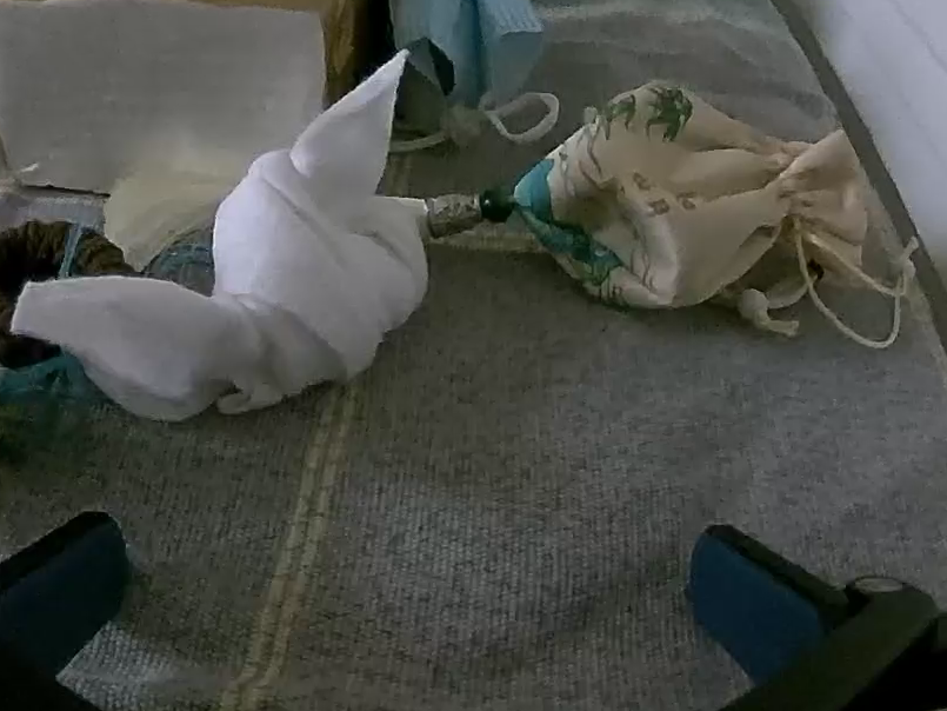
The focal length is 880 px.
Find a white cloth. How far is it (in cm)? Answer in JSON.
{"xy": [289, 273], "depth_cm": 16.7}
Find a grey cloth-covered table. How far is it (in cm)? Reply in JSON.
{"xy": [501, 520], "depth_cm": 16.3}
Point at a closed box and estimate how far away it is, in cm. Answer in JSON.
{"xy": [195, 14], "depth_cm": 19.5}
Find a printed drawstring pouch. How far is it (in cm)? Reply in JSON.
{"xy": [689, 203], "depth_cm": 19.0}
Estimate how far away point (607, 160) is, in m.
0.196
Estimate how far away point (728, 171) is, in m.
0.198
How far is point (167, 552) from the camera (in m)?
0.154
